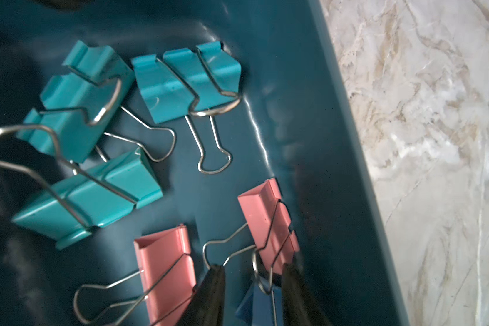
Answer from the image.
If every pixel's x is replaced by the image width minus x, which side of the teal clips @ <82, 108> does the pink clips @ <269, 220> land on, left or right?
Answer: left
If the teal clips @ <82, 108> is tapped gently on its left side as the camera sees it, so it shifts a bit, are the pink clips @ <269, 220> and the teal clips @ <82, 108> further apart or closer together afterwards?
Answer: closer together
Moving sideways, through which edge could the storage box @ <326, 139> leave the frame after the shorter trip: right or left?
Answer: right
